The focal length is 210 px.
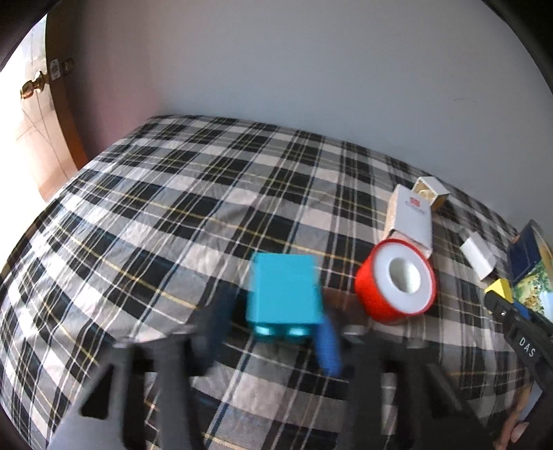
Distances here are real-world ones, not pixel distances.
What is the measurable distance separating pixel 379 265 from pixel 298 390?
87 mm

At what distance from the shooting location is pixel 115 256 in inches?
5.25

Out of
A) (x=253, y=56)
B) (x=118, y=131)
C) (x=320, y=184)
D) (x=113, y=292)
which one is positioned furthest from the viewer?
(x=118, y=131)

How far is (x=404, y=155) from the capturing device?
261 mm

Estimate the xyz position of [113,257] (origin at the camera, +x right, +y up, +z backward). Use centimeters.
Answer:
(-12.3, -1.6, -13.2)

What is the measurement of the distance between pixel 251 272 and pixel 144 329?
3.11 inches

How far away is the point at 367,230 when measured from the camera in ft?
0.55

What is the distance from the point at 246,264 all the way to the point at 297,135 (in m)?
0.22

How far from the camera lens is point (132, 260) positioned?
0.13 meters

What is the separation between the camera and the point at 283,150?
0.24 metres

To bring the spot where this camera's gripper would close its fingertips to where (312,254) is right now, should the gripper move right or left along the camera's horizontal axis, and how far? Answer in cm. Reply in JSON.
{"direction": "right", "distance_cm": 3.1}

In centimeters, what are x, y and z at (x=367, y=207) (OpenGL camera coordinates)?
(9.3, 2.8, -18.6)

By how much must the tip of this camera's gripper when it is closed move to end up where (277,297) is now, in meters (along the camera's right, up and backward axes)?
(0.004, 0.004, 0.027)

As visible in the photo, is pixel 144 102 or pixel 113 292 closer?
pixel 113 292

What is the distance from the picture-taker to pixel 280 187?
19.3 cm

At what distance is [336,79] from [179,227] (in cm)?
26.9

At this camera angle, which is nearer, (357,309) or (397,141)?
(357,309)

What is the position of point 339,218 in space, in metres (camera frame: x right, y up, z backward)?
(0.059, 0.016, -0.174)

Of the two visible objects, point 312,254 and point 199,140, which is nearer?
point 312,254

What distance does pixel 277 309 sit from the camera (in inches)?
3.93

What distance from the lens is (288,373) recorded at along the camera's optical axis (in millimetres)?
97

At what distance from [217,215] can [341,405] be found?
6.29 inches

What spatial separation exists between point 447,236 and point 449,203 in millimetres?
84

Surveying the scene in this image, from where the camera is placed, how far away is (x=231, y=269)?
0.14 metres

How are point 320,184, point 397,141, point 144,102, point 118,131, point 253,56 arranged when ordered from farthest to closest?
point 118,131 → point 144,102 → point 397,141 → point 253,56 → point 320,184

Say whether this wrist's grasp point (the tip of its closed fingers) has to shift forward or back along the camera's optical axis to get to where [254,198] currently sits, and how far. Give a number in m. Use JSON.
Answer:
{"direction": "forward", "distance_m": 0.051}

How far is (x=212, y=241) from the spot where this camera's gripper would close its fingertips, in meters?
0.06
